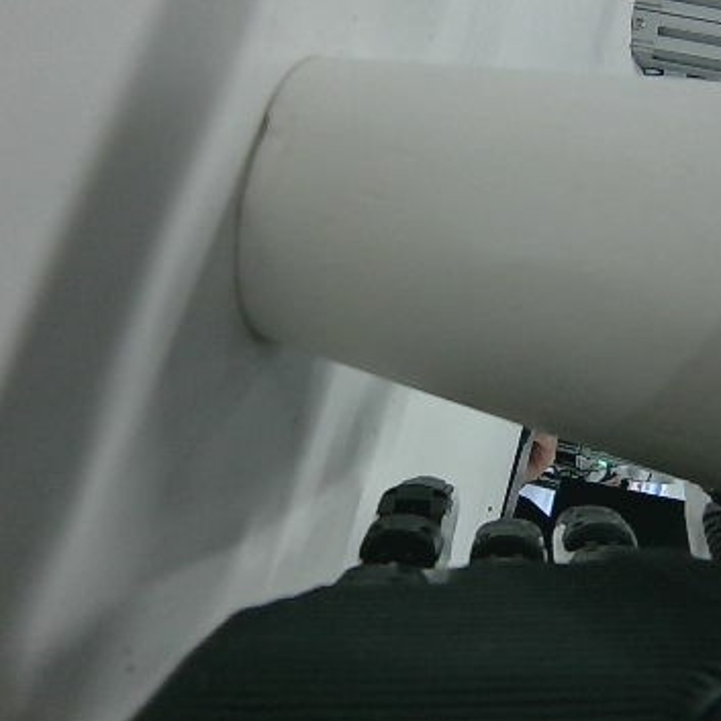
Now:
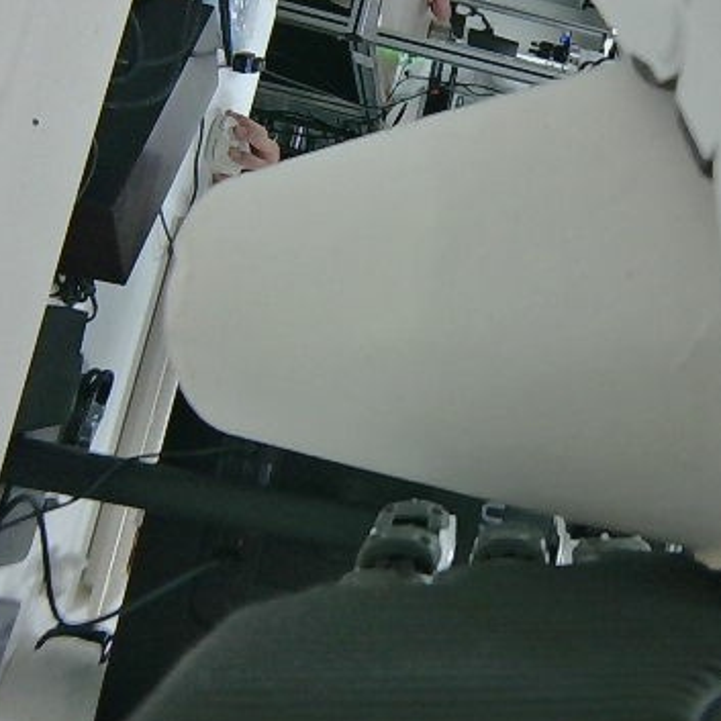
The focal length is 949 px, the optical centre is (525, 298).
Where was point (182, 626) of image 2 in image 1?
out of view
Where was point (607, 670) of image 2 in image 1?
on the gripper
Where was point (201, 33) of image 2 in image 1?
hidden
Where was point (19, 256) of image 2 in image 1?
hidden
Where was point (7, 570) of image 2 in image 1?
out of view
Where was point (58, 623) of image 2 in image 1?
out of view
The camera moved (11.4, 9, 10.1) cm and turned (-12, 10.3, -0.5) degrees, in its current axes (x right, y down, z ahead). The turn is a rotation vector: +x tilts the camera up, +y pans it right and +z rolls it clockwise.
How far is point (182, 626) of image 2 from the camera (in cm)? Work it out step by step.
Same point in image 1: out of view, so can't triangulate
Depth by eye: about 73.1 cm
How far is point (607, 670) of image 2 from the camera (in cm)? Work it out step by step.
Same point in image 1: it moves with the camera, so can't triangulate
Depth by eye: about 8.7 cm
